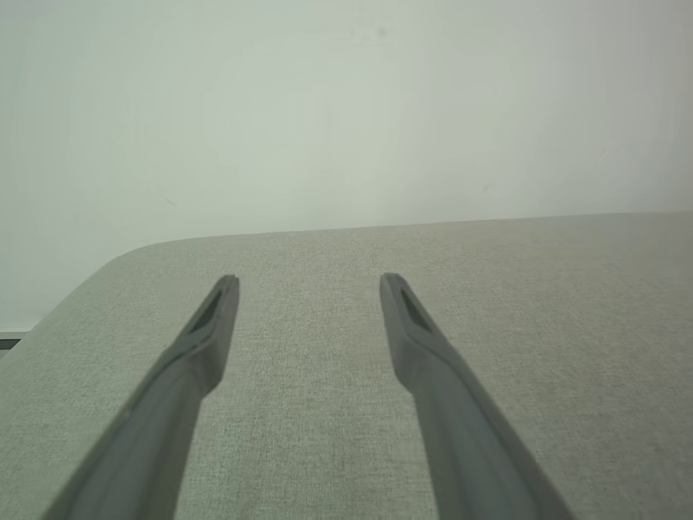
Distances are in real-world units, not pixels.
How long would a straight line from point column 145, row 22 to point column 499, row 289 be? 65.1 centimetres
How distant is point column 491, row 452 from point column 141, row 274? 45.4 centimetres
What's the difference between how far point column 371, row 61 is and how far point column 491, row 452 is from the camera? 51.6 centimetres
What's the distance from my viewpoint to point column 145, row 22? 53.0 centimetres
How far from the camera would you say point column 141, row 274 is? 41.6 centimetres
